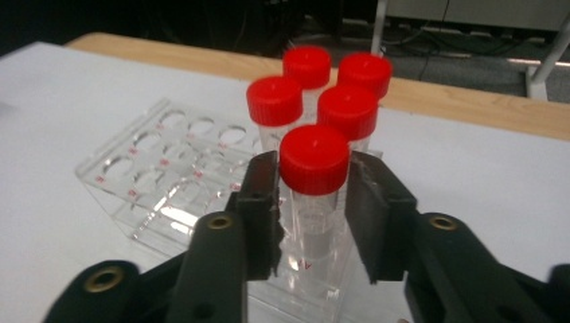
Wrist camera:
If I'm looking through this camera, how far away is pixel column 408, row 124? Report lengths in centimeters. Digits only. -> 28.3
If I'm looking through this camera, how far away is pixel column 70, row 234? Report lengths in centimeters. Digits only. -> 22.0
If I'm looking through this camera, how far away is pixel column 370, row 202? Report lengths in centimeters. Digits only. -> 7.5
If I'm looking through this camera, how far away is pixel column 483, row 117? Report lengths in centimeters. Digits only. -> 31.2
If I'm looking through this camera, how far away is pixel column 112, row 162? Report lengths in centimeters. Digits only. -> 17.0
